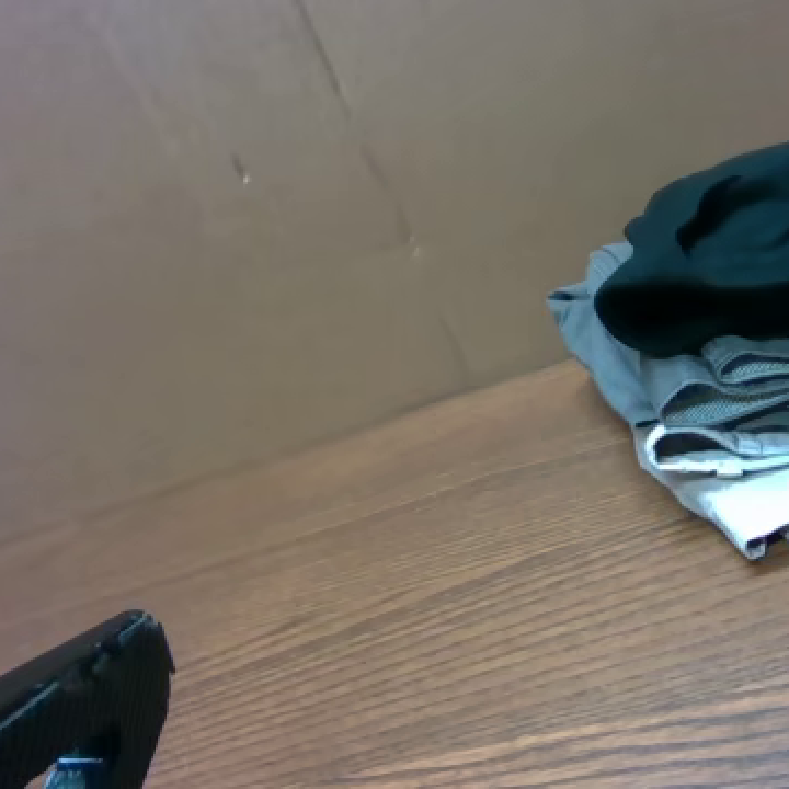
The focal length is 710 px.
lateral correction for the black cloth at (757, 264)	right
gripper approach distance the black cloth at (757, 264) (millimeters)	245
